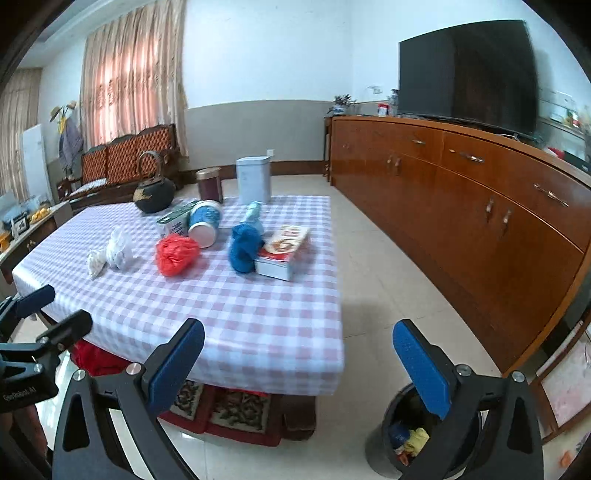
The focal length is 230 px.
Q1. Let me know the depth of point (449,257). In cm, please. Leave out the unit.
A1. 87

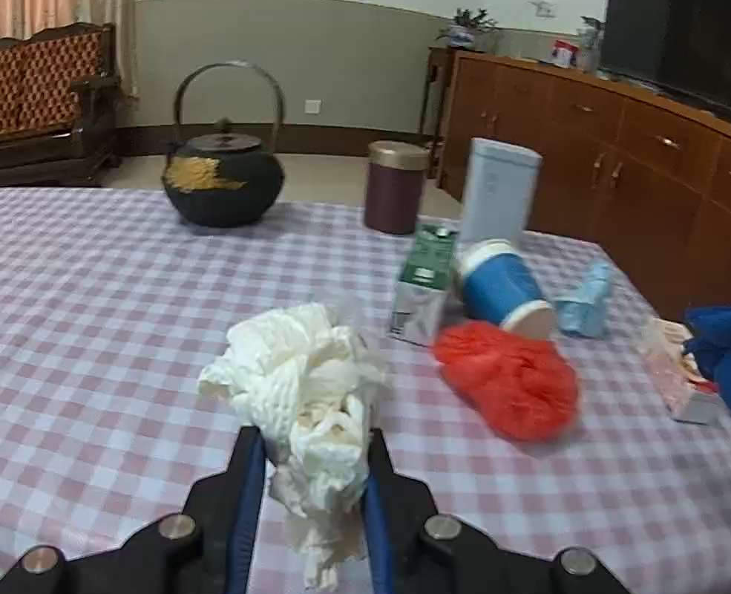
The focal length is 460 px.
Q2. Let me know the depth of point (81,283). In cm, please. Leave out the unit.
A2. 37

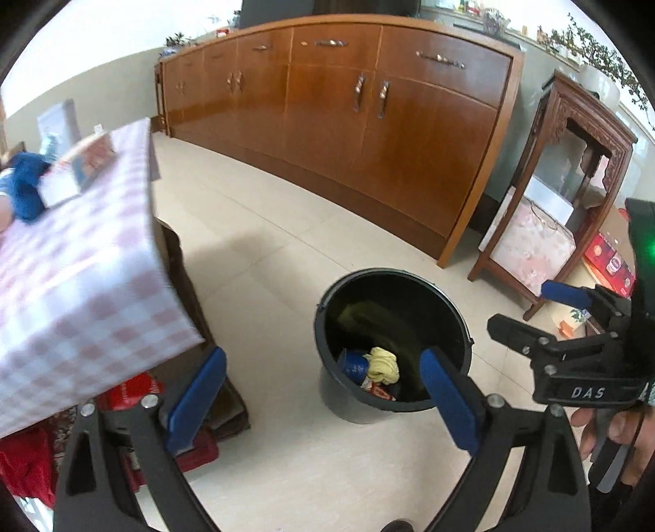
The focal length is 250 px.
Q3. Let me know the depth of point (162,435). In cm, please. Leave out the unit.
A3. 5

